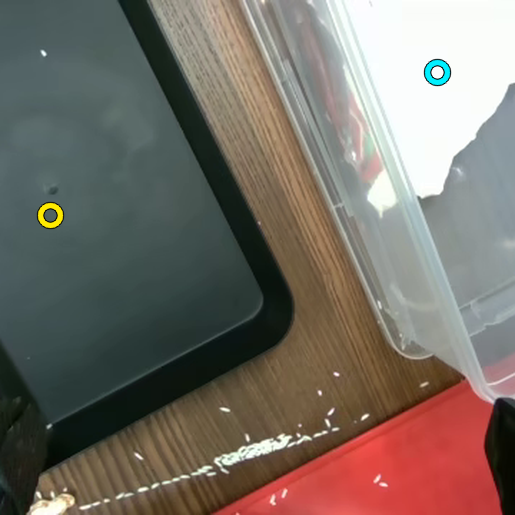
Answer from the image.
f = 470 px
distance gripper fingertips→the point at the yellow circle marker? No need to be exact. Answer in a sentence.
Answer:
The point at the yellow circle marker is 0.22 meters away.
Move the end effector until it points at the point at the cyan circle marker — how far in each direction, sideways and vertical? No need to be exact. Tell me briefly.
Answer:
Approximately 0.11 meters right and 0.05 meters up.
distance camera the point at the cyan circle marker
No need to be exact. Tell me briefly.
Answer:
About 0.28 meters.
